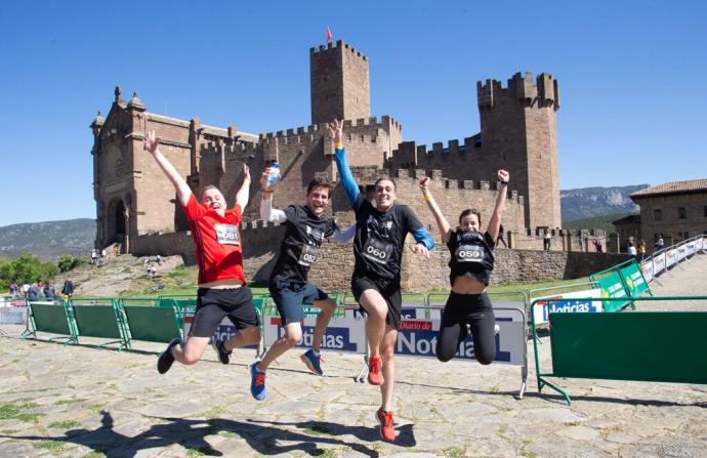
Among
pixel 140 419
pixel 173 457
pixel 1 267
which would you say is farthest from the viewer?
pixel 1 267

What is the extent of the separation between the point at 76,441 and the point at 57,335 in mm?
11091

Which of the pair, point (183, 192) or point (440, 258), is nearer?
point (183, 192)

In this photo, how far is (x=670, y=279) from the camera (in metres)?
18.8

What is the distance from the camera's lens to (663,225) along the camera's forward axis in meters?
51.5

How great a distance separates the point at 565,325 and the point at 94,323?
9652 mm

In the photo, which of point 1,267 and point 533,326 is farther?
point 1,267

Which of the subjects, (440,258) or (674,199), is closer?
(440,258)

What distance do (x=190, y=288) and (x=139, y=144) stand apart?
23.0m

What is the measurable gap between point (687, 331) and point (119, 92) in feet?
166

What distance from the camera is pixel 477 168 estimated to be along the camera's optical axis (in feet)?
126

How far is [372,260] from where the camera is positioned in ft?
15.3

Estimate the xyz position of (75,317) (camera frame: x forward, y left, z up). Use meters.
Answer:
(12.15, 6.22, -1.97)

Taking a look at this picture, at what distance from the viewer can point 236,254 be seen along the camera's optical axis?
16.2 feet

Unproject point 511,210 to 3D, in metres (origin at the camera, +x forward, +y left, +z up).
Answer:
(34.34, -10.01, 1.17)

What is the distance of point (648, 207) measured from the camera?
52656 millimetres

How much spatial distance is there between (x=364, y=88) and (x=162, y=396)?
41.0 meters

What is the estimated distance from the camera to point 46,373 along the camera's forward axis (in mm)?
8453

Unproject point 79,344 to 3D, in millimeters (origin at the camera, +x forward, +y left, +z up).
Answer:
(11969, 6038, -2551)

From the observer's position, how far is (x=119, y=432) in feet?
16.7

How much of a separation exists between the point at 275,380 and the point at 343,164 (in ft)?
11.7

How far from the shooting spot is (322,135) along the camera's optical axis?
38.1 m

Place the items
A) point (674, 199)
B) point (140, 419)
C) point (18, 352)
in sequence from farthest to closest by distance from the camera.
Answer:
point (674, 199) > point (18, 352) > point (140, 419)
